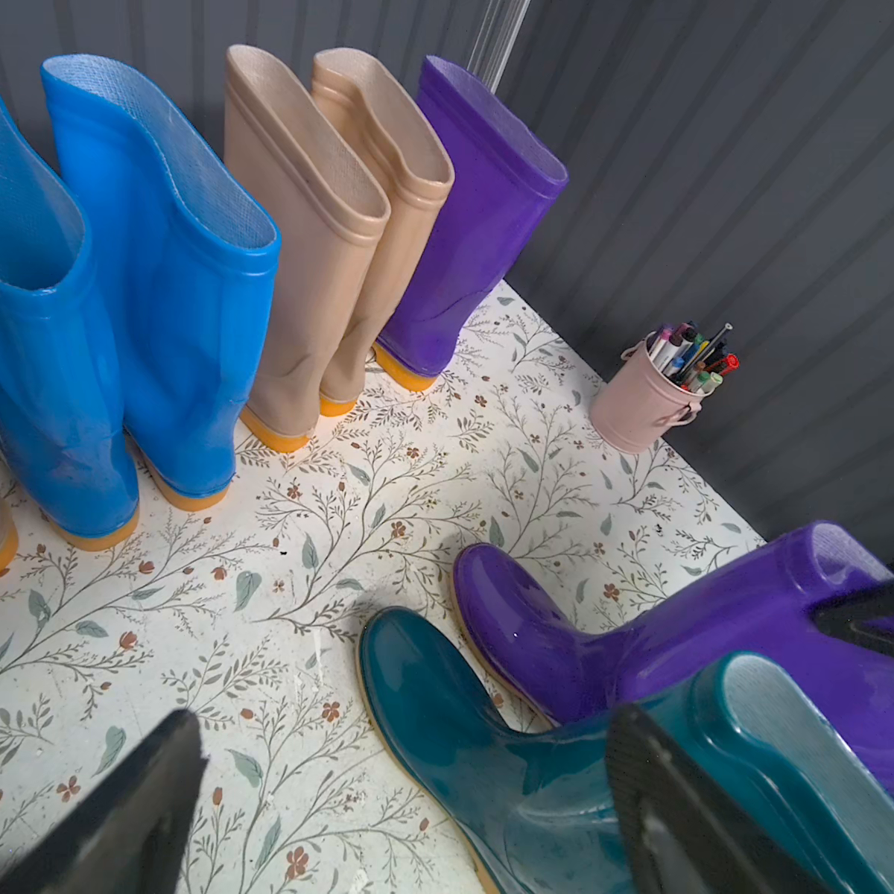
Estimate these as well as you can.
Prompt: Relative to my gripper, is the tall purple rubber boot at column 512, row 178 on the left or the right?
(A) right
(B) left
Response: A

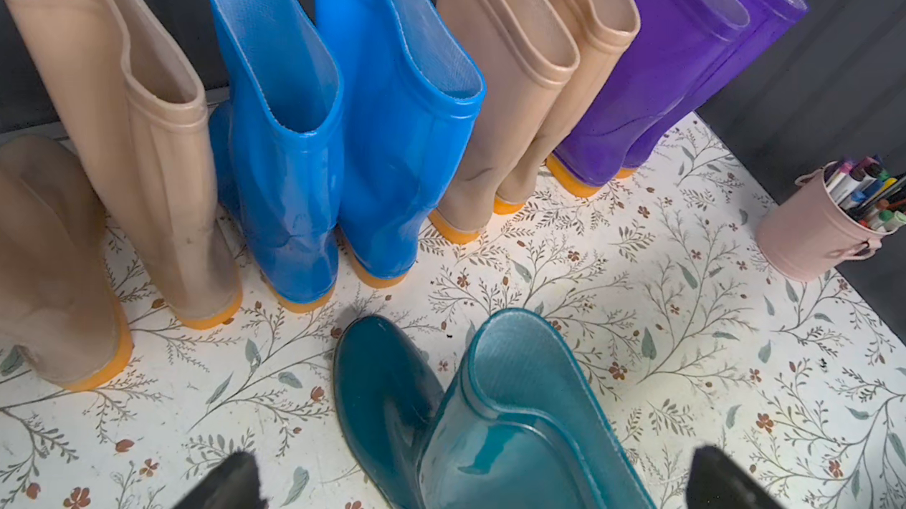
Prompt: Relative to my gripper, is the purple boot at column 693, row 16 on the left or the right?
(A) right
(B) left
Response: A

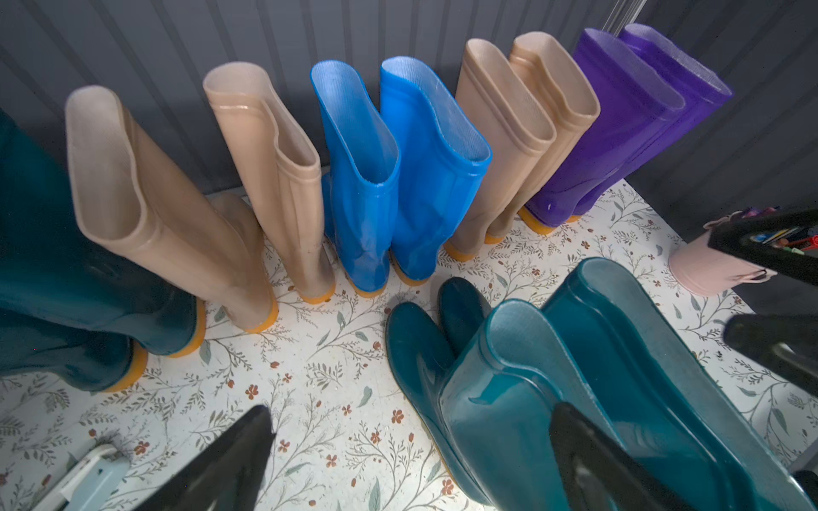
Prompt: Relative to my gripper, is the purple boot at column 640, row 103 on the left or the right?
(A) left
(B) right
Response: B

